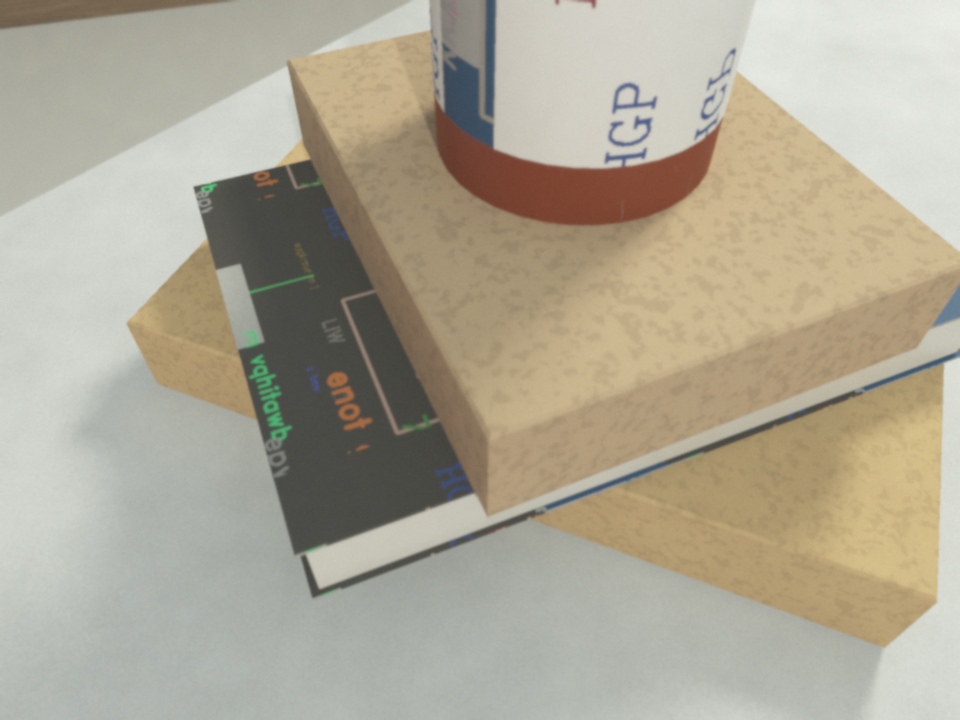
1. What depth would a depth sensor at the camera report for the point at (309, 308)? Give it in cm. Reply in plain English.
Along the camera's viewing axis, the point at (309, 308) is 18.9 centimeters out.
2. What depth would a depth sensor at the camera report for the box at pixel (618, 303)? Give it in cm. Reply in plain English.
Along the camera's viewing axis, the box at pixel (618, 303) is 15.1 centimeters out.
3. What depth would a depth sensor at the camera report for the point at (874, 458)? Give it in cm. Reply in plain English.
Along the camera's viewing axis, the point at (874, 458) is 18.7 centimeters out.
4. What depth would a depth sensor at the camera report for the point at (932, 332)? Give it in cm. Reply in plain English.
Along the camera's viewing axis, the point at (932, 332) is 19.1 centimeters out.
5. What depth would a depth sensor at the camera report for the point at (717, 528)? Give it in cm. Reply in plain English.
Along the camera's viewing axis, the point at (717, 528) is 17.6 centimeters out.
6. What depth would a depth sensor at the camera report for the point at (757, 558)? Give it in cm. Reply in plain English.
Along the camera's viewing axis, the point at (757, 558) is 17.9 centimeters out.
7. How far away from the viewer does the point at (498, 208) sit? Give it in cm. Reply in plain English.
The depth of the point at (498, 208) is 16.9 centimeters.
